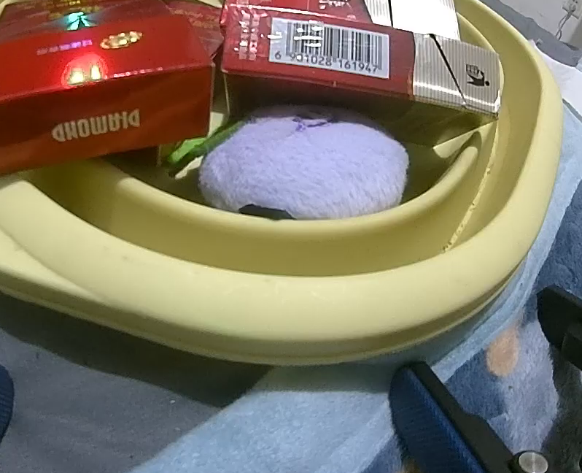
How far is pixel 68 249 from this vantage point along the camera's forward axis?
7.5cm

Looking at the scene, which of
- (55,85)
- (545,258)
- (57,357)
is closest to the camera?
(55,85)

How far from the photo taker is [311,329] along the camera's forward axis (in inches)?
3.01

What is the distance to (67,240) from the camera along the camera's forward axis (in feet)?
0.25

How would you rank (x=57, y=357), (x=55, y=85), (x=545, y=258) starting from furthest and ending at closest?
(x=545, y=258)
(x=57, y=357)
(x=55, y=85)

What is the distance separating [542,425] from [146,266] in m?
0.11

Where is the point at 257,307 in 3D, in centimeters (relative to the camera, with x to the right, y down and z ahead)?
(-0.6, 1.2, 7.6)

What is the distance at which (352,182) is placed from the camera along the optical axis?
0.358 feet

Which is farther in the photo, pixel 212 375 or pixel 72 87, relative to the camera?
pixel 212 375

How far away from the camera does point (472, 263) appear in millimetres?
89

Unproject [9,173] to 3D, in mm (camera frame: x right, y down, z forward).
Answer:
(-58, -14, 80)

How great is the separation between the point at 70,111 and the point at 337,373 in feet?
0.27

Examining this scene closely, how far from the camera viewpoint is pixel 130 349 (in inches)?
4.14

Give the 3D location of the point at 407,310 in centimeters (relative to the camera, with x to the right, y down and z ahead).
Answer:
(2.2, 1.4, 8.1)

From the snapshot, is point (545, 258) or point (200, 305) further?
point (545, 258)

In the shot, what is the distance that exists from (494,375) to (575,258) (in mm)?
67

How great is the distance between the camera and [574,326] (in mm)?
116

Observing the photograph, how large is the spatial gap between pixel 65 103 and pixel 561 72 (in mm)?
283

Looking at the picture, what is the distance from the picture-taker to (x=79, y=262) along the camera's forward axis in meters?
0.07

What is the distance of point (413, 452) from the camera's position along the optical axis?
0.09 metres

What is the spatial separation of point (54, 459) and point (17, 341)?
3.4cm

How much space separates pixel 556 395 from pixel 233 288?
0.11m
